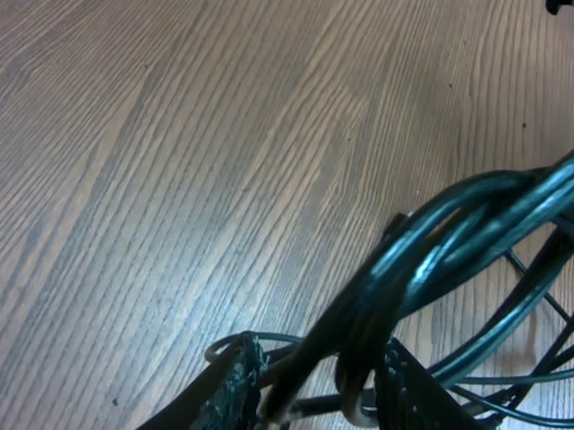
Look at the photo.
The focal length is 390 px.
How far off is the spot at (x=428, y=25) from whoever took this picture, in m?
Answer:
0.420 meters
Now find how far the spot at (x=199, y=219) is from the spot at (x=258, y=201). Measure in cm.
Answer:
4.8 centimeters
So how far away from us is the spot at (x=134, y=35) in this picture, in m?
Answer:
0.373 meters
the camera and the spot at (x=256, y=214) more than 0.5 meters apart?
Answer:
no
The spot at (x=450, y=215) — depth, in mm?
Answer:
93 millimeters
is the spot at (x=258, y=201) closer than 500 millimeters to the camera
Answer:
yes
